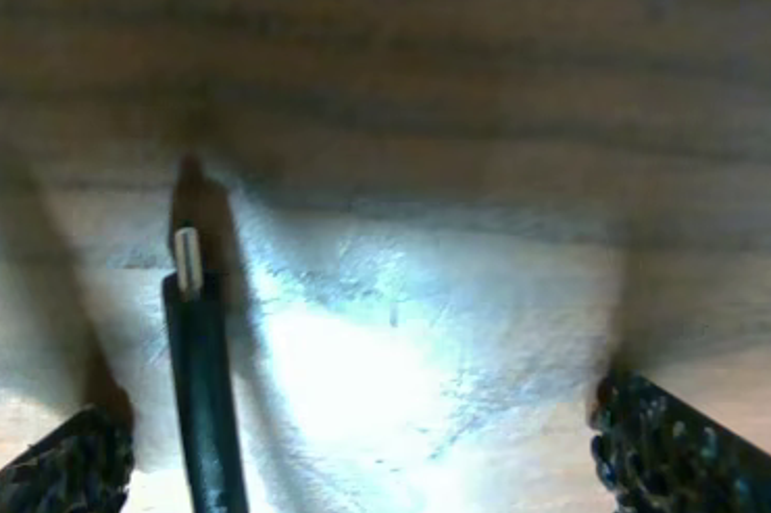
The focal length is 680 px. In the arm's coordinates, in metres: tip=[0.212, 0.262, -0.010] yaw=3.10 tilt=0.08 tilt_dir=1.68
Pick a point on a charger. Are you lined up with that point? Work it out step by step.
Charger: pixel (203, 399)
Going straight down, the gripper lands at: (331, 450)
Error right in the image ~ -0.015 m
Error up in the image ~ 0.020 m
Image right, in the arm's axes = (cos(yaw), sin(yaw)) = (cos(3.10), sin(3.10)) = (-0.999, 0.042)
Image up, in the arm's axes = (-sin(yaw), cos(yaw)) = (-0.042, -0.999)
Move = error right * image right + error up * image up = -0.015 * (-0.999, 0.042) + 0.020 * (-0.042, -0.999) = (0.014, -0.021) m
New position = tip + move = (0.212, 0.262) + (0.014, -0.021) = (0.226, 0.241) m
Distance to move = sqrt(0.014**2 + (-0.021)**2) = 0.025 m
Lined up (within 0.02 m)? 0.025 >= 0.02, so no
